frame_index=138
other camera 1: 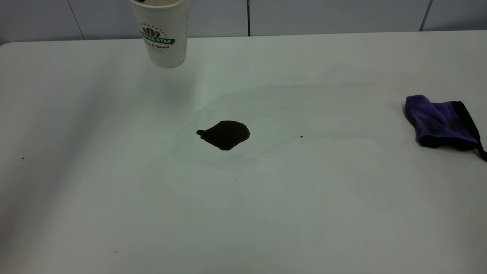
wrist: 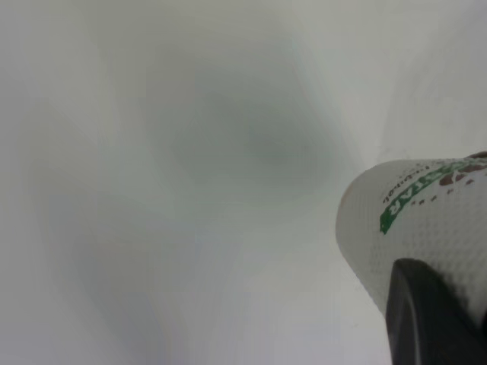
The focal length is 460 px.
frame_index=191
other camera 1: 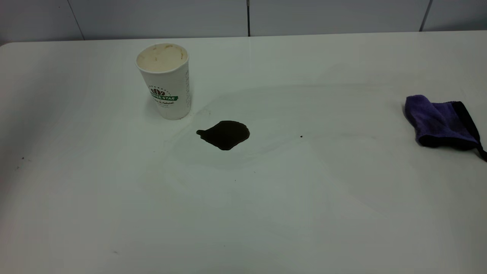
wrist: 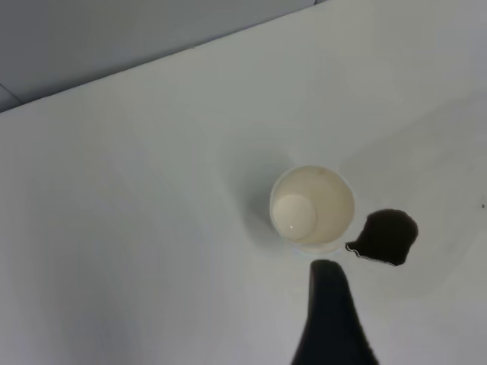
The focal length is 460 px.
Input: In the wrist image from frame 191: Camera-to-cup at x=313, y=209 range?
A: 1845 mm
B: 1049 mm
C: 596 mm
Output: C
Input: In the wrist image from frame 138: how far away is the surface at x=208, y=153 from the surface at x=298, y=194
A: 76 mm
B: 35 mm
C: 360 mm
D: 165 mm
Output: A
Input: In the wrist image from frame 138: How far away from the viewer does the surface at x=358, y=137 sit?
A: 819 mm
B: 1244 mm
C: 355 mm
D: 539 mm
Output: C
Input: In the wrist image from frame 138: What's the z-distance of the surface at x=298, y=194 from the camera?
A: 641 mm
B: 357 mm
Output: B
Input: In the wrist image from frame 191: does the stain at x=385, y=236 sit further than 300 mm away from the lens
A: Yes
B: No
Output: A
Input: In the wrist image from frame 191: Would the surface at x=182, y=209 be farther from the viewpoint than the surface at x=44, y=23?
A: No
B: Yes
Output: B
